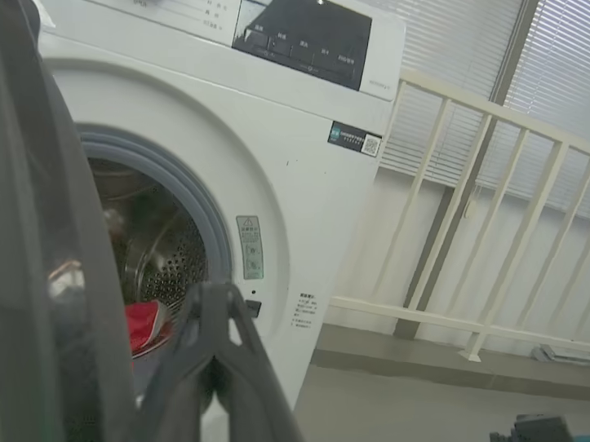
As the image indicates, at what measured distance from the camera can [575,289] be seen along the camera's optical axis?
172.0cm

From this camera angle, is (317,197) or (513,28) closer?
(317,197)

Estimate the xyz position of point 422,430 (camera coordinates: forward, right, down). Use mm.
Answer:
(1190, 352, 592)

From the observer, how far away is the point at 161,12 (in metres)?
0.368

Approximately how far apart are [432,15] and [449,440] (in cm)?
126.2

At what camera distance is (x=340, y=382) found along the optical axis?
1.312 m

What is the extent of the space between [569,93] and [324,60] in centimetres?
149.0

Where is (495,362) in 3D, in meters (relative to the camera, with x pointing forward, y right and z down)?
(1.592, 0.716, 0.516)

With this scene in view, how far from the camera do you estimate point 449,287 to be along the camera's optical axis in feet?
5.123

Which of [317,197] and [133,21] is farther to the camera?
[317,197]

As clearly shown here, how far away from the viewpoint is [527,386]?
61.37 inches

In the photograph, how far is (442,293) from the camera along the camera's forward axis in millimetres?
1560

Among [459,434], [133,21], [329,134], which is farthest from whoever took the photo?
[459,434]

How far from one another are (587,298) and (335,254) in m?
1.674

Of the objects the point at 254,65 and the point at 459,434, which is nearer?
the point at 254,65

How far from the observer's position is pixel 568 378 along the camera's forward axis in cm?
164.1

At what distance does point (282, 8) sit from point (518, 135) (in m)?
1.278

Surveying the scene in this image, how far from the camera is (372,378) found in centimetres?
140.5

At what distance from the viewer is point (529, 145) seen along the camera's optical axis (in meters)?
1.486

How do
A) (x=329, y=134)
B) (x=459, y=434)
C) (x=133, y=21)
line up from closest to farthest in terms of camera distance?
(x=133, y=21)
(x=329, y=134)
(x=459, y=434)

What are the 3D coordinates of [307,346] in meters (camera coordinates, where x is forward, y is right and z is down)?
(0.511, 0.014, 0.159)

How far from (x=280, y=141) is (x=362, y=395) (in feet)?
3.496

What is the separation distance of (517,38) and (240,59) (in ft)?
4.531
